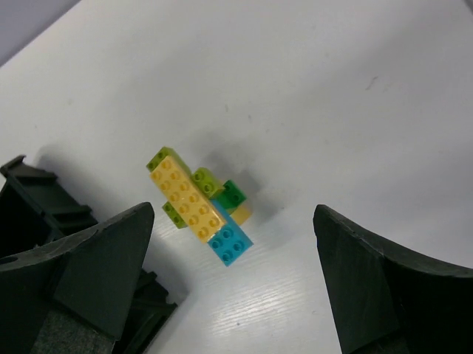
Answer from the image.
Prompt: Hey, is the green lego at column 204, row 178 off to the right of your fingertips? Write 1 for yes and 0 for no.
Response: 0

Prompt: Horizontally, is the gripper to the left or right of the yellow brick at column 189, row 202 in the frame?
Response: right

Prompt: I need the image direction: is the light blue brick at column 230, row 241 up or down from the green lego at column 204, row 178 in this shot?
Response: down

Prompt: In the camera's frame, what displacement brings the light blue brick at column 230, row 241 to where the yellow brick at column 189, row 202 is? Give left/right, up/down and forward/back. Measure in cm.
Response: 4.2 to the left; 3.9 up; 0.5 forward

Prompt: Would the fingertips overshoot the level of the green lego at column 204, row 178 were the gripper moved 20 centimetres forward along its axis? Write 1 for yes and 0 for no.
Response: 1

